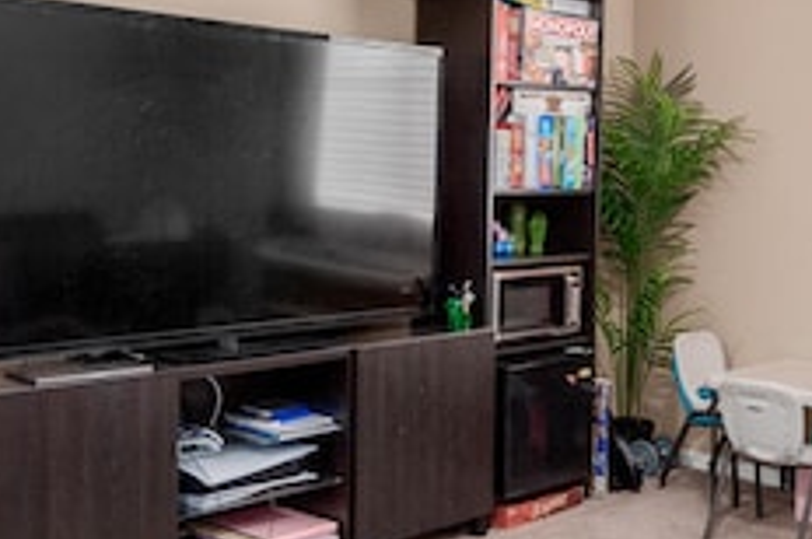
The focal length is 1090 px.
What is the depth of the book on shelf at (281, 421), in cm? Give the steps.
Endpoints: (224, 428), (338, 420)
Real span: about 34.8 cm
Span in the image = sqrt((338 - 224)^2 + (428 - 420)^2) = 114 px
Depth = focal length * real span / span in the image = 1090 * 34.8 / 114 = 332.7 cm
